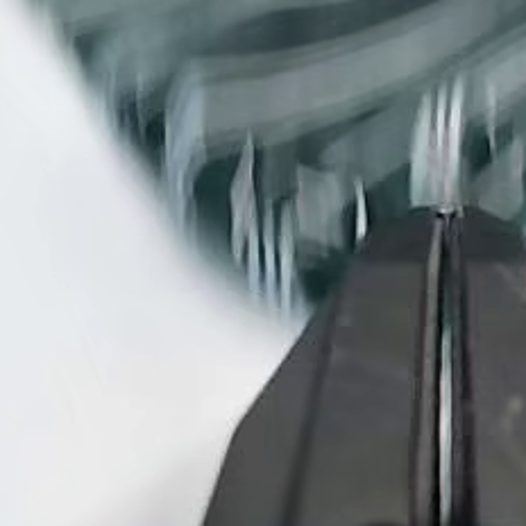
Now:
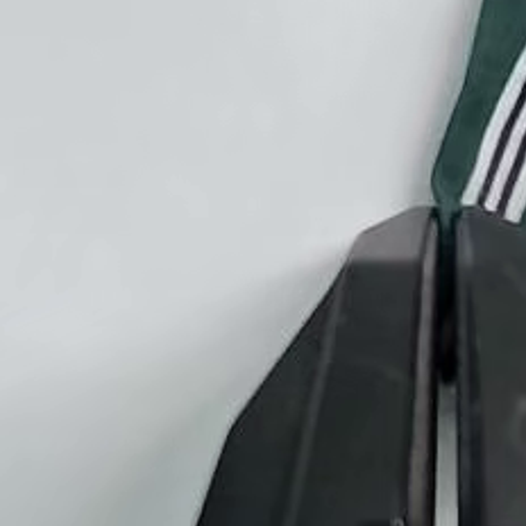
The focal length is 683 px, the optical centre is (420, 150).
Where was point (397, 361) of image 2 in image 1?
on the gripper
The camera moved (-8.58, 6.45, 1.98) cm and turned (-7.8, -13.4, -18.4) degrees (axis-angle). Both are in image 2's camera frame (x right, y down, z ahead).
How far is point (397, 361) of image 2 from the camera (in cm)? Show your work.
Same point in image 1: it moves with the camera, so can't triangulate
Estimated depth ≈ 6.3 cm
